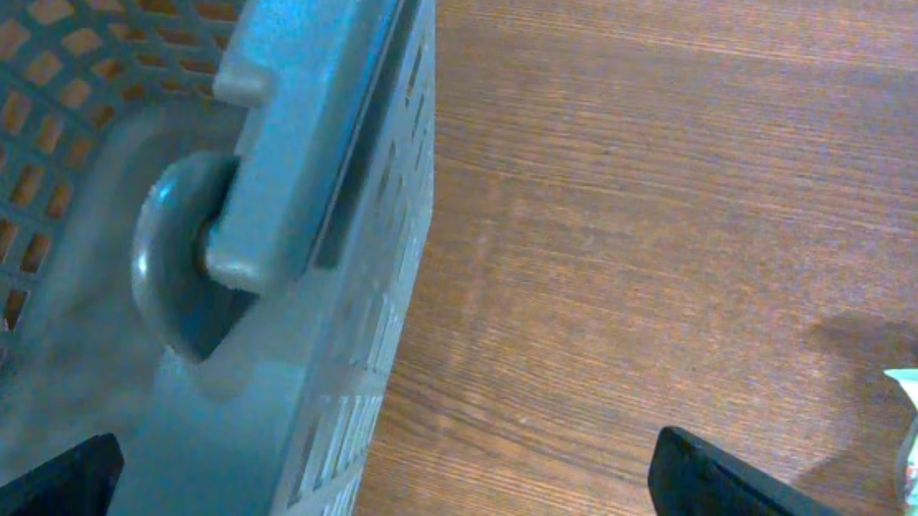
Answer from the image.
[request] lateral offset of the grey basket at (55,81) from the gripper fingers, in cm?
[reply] The lateral offset of the grey basket at (55,81) from the gripper fingertips is 20.6 cm left.
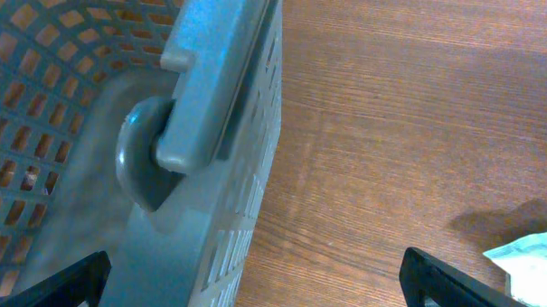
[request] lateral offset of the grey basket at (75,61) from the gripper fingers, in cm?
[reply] The lateral offset of the grey basket at (75,61) from the gripper fingertips is 20.4 cm left.
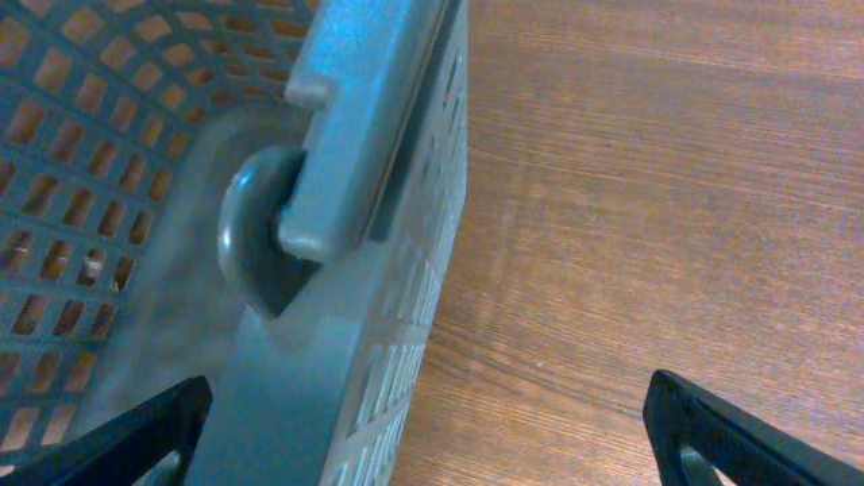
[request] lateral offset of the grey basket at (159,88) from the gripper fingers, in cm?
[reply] The lateral offset of the grey basket at (159,88) from the gripper fingertips is 20.2 cm left.
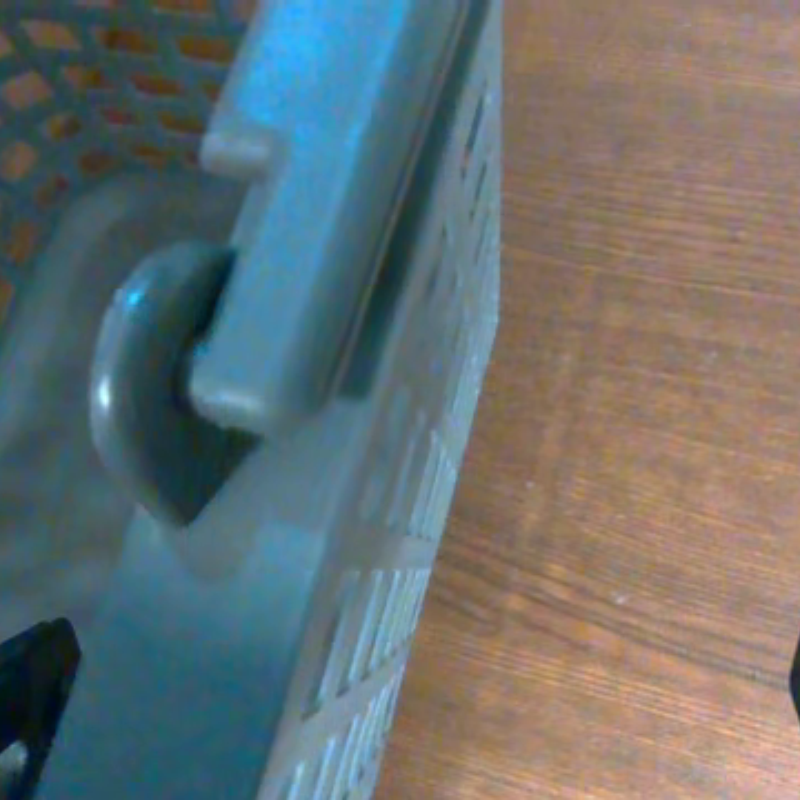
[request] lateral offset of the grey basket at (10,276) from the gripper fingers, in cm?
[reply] The lateral offset of the grey basket at (10,276) from the gripper fingertips is 21.0 cm left.
